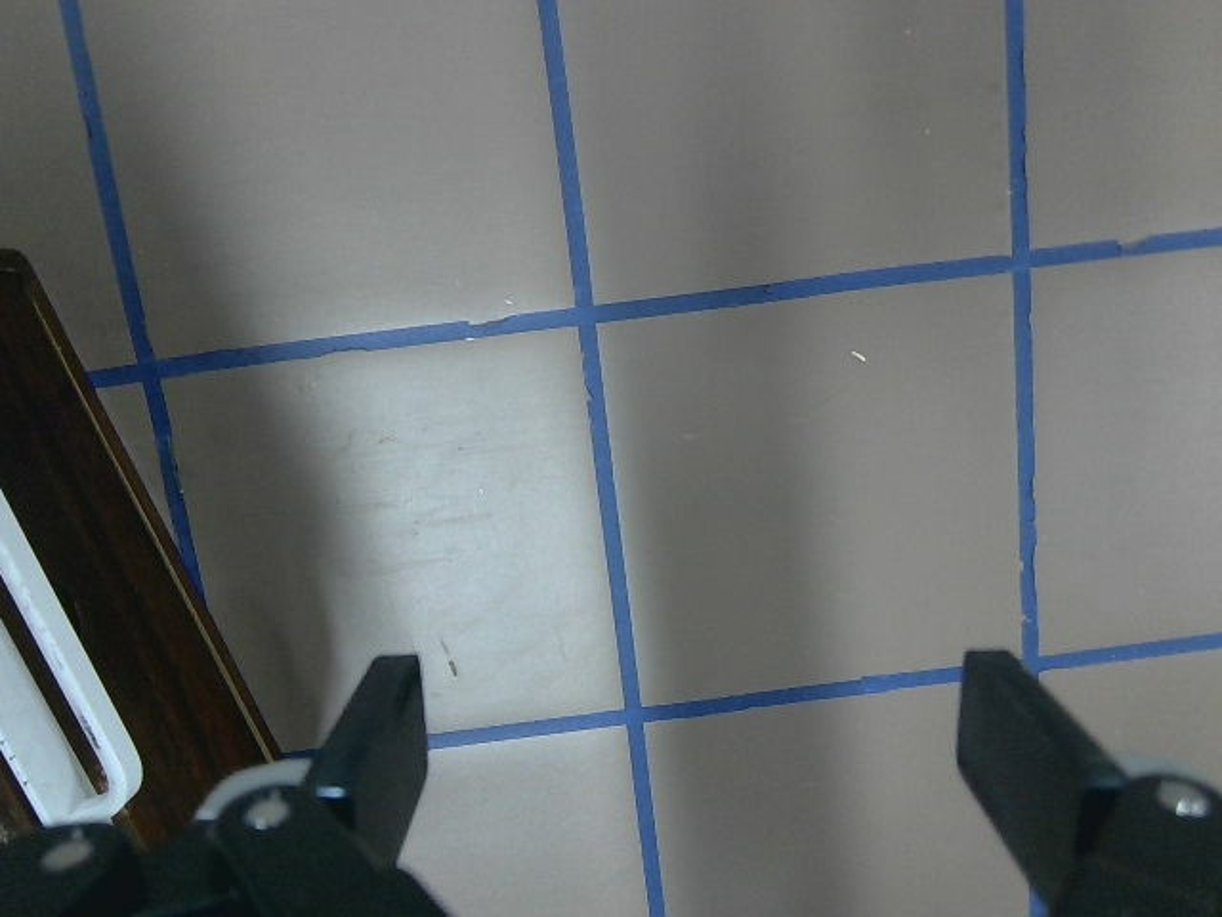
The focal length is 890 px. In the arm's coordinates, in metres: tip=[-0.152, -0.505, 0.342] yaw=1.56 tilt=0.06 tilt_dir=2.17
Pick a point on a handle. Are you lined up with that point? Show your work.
Handle: pixel (48, 772)
Going straight down, the gripper lands at: (631, 420)
Gap right in the image ≈ -0.229 m
Gap up in the image ≈ -0.106 m
Image right, in the arm's axes = (cos(yaw), sin(yaw)) = (cos(1.56), sin(1.56)) = (0.011, 1.000)
Image up, in the arm's axes = (-sin(yaw), cos(yaw)) = (-1.000, 0.011)
Move = gap right * image right + gap up * image up = -0.229 * (0.011, 1.000) + (-0.106) * (-1.000, 0.011) = (0.103, -0.230) m
New position = tip + move = (-0.152, -0.505) + (0.103, -0.230) = (-0.049, -0.735) m
Distance to move = sqrt(0.103^2 + (-0.230)^2) = 0.252 m
Lined up (within 0.02 m)? 0.252 >= 0.02, so no
